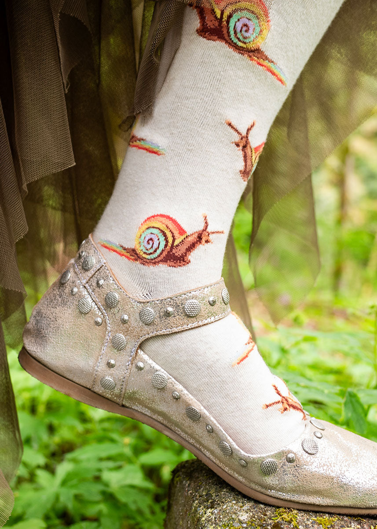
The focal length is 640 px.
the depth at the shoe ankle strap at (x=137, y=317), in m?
The shoe ankle strap at (x=137, y=317) sits about 0.385 m away.
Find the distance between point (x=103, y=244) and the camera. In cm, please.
39.8 cm, roughly.
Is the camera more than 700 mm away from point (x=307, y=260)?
No
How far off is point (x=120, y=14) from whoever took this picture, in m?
It's about 0.424 m away.
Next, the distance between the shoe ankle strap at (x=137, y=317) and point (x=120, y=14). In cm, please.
Around 20.0 cm, point to point.
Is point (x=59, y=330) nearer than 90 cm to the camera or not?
Yes
